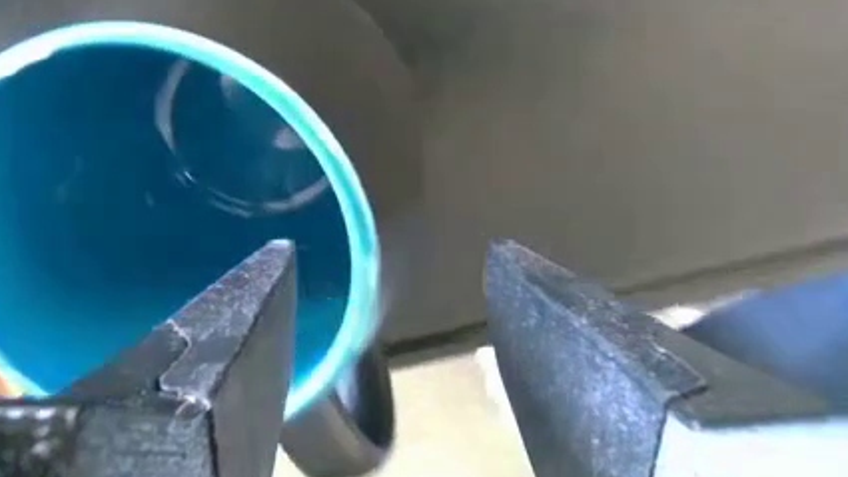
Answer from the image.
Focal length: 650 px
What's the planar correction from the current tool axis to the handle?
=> Left by 0.9 cm, down by 6.4 cm.
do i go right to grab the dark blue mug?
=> No.
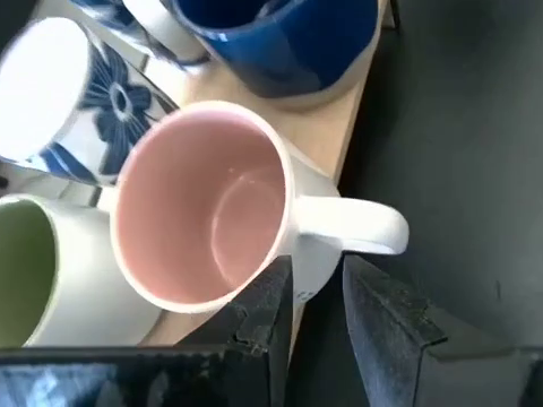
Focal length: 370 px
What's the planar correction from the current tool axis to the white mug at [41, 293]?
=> Left by 18.0 cm, down by 8.8 cm.
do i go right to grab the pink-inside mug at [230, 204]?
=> No.
